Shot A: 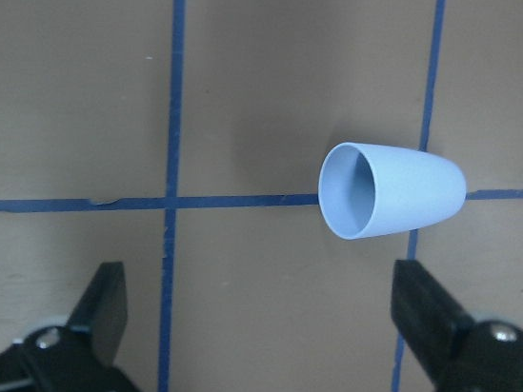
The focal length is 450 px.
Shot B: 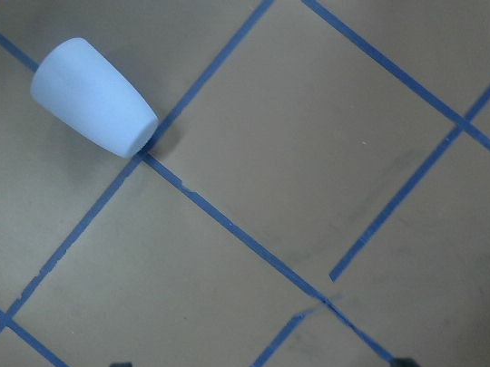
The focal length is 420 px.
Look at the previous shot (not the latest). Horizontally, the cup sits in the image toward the right.
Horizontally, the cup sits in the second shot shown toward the left.
